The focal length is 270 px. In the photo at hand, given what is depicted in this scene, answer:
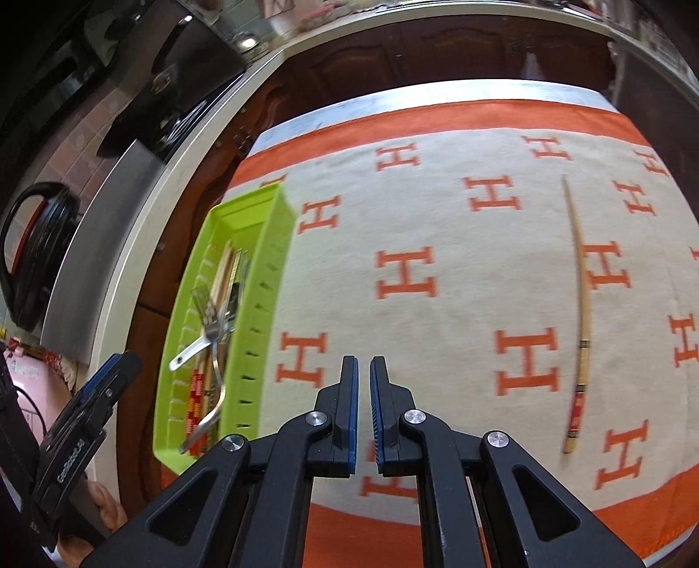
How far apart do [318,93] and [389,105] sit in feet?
1.885

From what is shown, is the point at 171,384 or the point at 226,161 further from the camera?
the point at 226,161

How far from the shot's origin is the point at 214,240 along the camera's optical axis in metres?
0.289

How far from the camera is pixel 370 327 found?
0.203 metres

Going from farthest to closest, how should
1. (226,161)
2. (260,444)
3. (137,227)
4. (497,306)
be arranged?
(226,161) > (137,227) > (497,306) > (260,444)

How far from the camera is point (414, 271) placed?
208mm

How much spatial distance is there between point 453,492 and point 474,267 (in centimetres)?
17.2

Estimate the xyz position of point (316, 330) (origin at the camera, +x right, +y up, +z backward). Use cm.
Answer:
(-3.7, -2.6, -21.9)

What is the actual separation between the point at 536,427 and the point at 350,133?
0.381m

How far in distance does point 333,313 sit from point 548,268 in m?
0.177

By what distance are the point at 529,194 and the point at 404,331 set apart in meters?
0.169

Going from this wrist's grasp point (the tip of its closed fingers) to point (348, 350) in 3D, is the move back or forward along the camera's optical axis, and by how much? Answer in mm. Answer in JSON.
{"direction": "forward", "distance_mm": 74}

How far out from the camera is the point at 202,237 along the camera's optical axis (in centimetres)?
27.1

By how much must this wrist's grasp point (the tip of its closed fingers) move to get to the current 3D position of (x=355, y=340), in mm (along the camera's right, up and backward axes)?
(-6, 5, -75)

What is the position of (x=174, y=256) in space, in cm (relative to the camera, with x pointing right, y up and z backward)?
(-29.3, 6.7, -34.2)

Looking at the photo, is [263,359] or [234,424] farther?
[263,359]

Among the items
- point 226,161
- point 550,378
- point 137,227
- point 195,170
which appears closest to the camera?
point 550,378

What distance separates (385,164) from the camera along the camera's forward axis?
0.266 meters

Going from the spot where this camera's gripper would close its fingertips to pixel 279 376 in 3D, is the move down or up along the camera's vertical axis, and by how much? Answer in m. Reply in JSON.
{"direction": "down", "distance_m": 0.029}

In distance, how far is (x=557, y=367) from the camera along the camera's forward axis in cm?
14.2

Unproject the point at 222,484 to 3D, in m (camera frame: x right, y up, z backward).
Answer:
(-0.035, -0.046, -0.048)

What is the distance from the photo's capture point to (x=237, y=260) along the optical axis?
272mm

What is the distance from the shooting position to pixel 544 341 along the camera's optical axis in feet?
0.500

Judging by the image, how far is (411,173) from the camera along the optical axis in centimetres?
24.9

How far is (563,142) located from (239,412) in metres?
0.421

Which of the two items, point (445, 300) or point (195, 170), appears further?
point (195, 170)

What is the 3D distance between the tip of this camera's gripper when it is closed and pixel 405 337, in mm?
70
